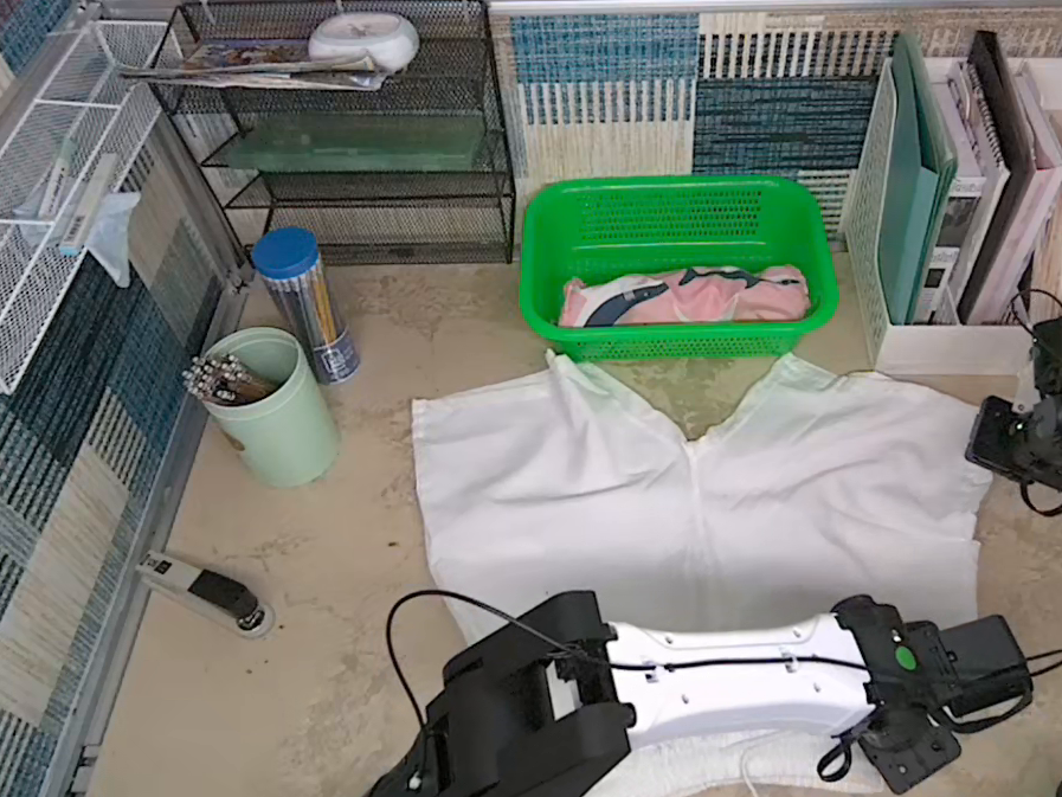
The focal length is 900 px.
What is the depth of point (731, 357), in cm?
109.1
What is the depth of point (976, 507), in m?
0.94
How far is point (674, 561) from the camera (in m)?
0.93
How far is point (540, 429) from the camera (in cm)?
104.4
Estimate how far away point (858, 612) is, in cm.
61.6
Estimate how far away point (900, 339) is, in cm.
103.7
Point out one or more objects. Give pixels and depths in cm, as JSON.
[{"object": "pink shark print shorts", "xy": [705, 293], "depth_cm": 106.8}, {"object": "green folder", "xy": [916, 190], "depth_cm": 88.4}, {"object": "green plastic basket", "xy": [697, 265], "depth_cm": 110.1}]
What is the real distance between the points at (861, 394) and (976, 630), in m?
0.45
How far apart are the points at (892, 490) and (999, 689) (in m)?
0.36
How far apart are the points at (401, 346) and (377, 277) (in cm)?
12.2
